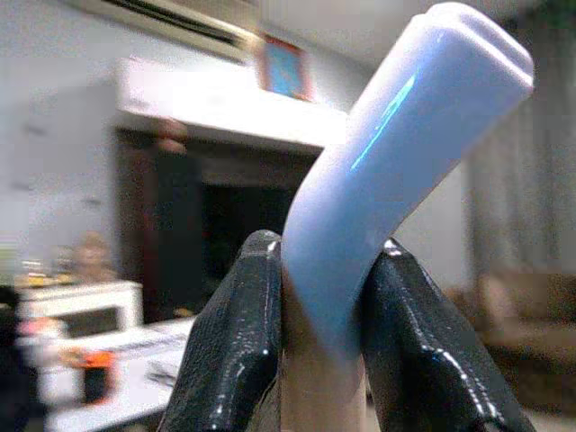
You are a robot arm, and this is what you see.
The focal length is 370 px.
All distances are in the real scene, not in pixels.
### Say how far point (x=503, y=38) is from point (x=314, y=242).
about 0.05m

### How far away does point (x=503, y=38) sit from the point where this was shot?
about 0.07m

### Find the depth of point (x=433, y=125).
about 0.07m

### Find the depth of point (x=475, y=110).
about 0.07m

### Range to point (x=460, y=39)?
about 0.06m

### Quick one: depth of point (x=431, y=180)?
about 0.07m

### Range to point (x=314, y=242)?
about 0.07m

